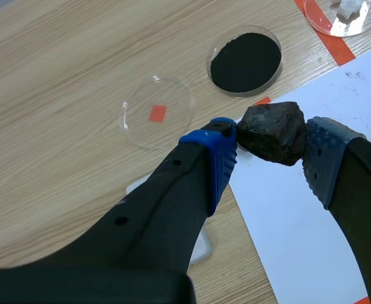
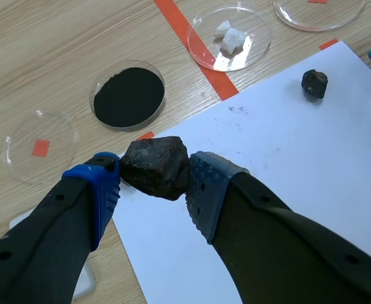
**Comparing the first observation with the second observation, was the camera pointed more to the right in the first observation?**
no

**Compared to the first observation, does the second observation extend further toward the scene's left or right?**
right

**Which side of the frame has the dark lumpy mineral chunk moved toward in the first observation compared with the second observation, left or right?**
right

